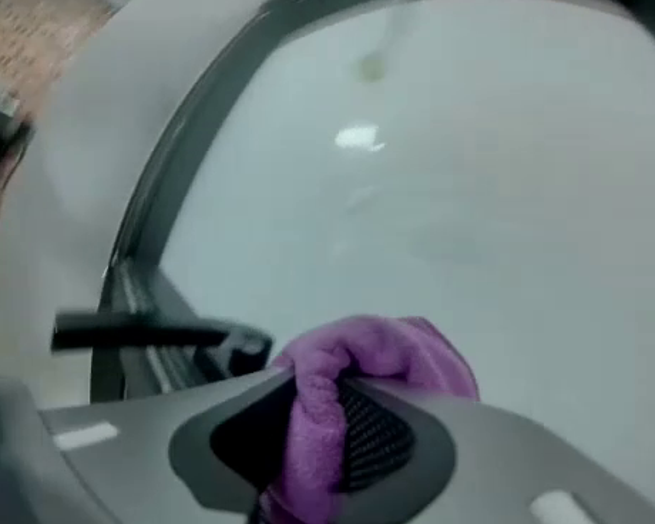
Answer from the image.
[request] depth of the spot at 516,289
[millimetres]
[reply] ~121 millimetres
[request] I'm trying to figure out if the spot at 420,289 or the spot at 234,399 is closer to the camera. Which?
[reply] The spot at 234,399
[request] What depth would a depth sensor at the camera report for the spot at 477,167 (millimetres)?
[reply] ~151 millimetres
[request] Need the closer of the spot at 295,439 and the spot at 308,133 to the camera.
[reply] The spot at 295,439
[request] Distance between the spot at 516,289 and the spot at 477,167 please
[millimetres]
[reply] ~102 millimetres
